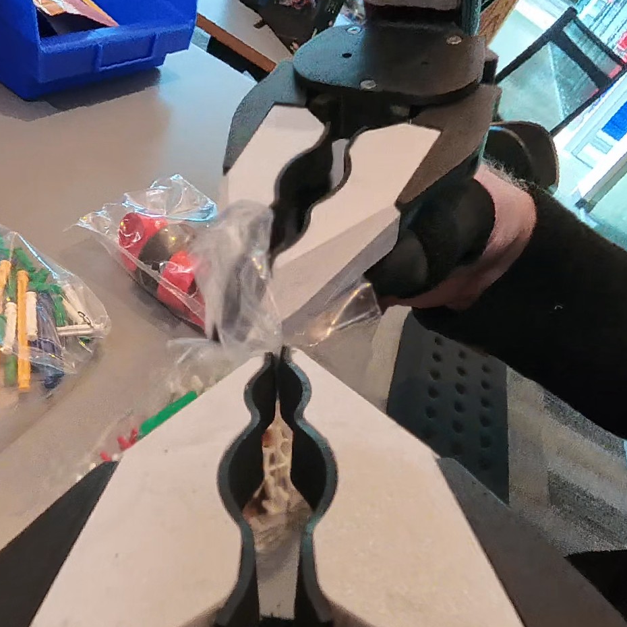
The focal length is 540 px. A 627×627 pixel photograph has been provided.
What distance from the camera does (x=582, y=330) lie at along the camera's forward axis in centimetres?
31.9

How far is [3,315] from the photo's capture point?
0.297 meters

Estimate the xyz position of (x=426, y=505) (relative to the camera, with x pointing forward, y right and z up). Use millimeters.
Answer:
(82, 18, -31)

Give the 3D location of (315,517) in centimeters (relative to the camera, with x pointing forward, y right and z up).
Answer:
(8.9, 0.0, -3.5)

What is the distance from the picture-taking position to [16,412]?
0.269 meters

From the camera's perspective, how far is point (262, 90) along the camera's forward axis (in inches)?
8.98

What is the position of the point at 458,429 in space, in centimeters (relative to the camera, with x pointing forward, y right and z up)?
(39.1, 10.4, -8.7)

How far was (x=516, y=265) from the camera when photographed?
0.975 feet

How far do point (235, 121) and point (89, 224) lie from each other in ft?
0.598

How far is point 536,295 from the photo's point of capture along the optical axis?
307 mm

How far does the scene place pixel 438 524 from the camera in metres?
0.079

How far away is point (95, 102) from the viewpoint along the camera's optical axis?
509mm

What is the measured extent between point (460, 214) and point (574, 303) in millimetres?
132

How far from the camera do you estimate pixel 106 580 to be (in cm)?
6.6
